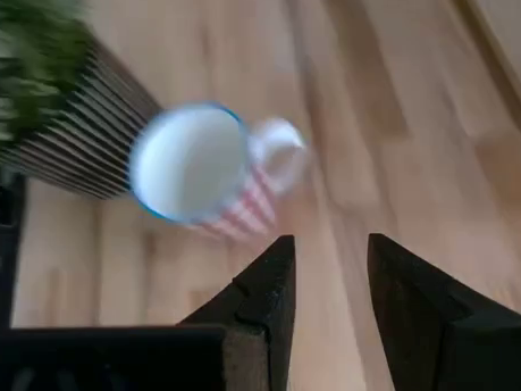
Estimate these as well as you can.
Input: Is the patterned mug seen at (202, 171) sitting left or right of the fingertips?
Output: left
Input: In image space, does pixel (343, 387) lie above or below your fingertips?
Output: below
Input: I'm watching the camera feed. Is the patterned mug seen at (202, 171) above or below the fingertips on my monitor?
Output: above
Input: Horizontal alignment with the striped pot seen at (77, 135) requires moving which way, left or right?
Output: left
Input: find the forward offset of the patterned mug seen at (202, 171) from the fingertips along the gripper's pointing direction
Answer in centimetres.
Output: about 16.7 cm
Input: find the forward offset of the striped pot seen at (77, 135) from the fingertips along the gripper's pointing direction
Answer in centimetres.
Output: about 18.3 cm
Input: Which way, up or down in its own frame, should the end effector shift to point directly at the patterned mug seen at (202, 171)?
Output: down
